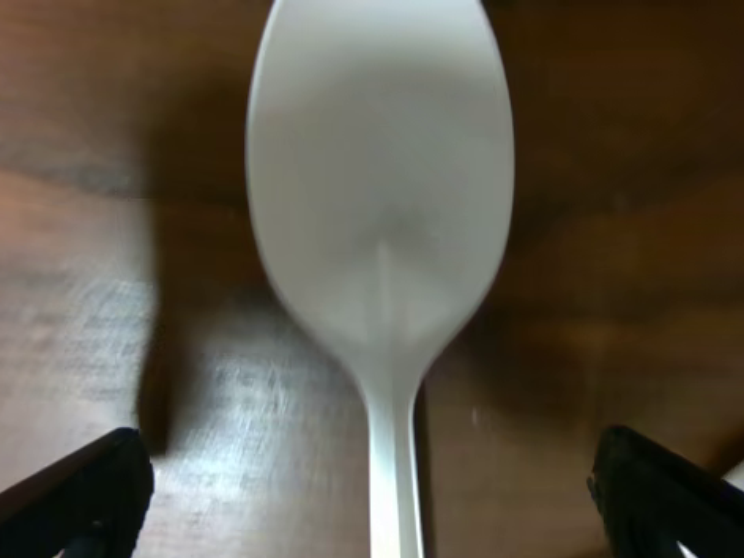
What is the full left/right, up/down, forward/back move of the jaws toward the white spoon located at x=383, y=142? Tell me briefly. Looks like 3 millimeters right, 58 millimeters up and 6 millimeters forward.
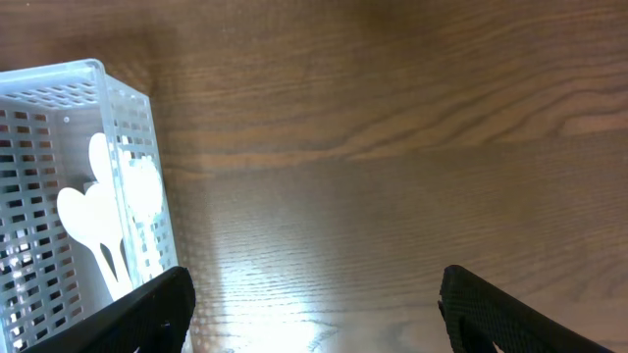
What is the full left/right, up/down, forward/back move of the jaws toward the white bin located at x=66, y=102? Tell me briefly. Looks like 240 millimeters left, 8 millimeters up and 236 millimeters forward.
